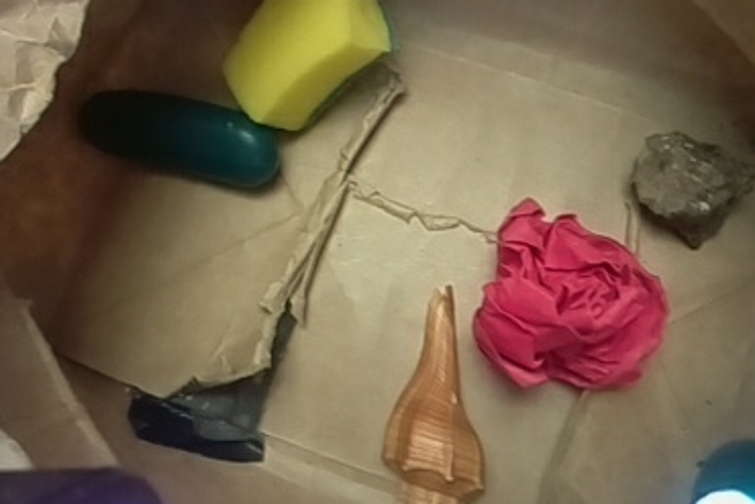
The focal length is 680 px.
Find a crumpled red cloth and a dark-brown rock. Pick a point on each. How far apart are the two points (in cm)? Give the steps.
Crumpled red cloth: pixel (570, 303), depth ≈ 19.6 cm
Dark-brown rock: pixel (692, 186), depth ≈ 21.0 cm
Gap across the image ≈ 5.6 cm
Depth gap = 21.0 − 19.6 = 1.4 cm
Distance = √(gap across the image² + depth gap²) = √(5.6² + 1.4²) = 5.8 cm
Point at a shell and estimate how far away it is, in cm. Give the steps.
Position in the image: (437, 429)
Edges: (385, 432), (466, 416)
Span in pixels = √((466 − 385)² + (432 − 416)²) = 83 px
True span ≈ 2.6 cm
Depth = focal length × true span / span in pixels = 680 × 2.6 / 83 = 21.3 cm
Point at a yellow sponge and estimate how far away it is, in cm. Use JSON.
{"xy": [307, 27], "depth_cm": 20.6}
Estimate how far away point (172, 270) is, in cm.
23.9
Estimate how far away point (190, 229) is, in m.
0.241
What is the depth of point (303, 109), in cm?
22.5
